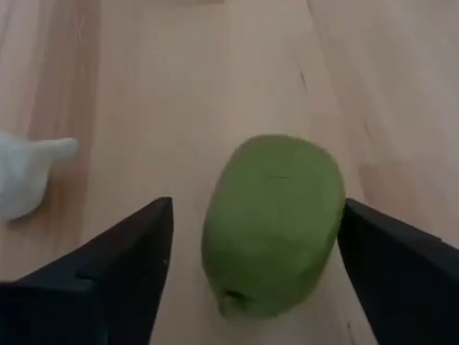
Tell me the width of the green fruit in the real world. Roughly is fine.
The breadth of the green fruit is about 34 millimetres.

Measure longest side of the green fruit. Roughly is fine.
The real-world length of the green fruit comes to approximately 52 millimetres.

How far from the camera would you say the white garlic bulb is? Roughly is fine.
The estimated depth of the white garlic bulb from the camera is 111 millimetres.

